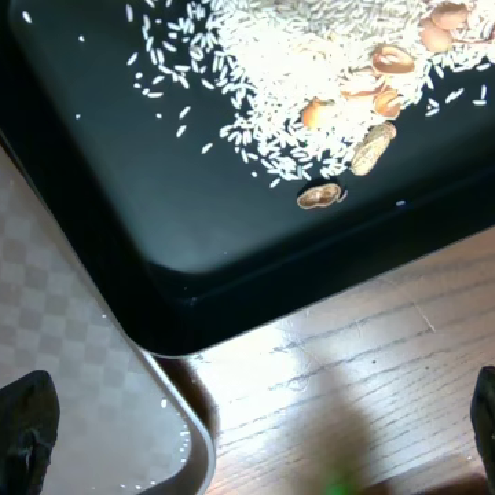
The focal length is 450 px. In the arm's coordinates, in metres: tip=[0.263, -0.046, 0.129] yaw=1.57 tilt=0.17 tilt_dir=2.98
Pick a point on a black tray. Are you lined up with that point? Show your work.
Black tray: at (209, 259)
Going straight down, the gripper lands at: (249, 242)
Offset right in the picture ≈ -0.021 m
Offset up in the picture ≈ -0.009 m
Picture right, in the arm's axes = (cos(yaw), sin(yaw)) = (cos(1.57), sin(1.57)) = (0.001, 1.000)
Picture up, in the arm's axes = (-sin(yaw), cos(yaw)) = (-1.000, 0.001)
Move = offset right × picture right + offset up × picture up = -0.021 × (0.001, 1.000) + (-0.009) × (-1.000, 0.001) = (0.009, -0.021) m
New position = tip + move = (0.263, -0.046) + (0.009, -0.021) = (0.272, -0.067) m
Distance to move = √(0.009² + (-0.021)²) = 0.023 m
Lined up (within 0.02 m)? 0.023 ≥ 0.02, so no
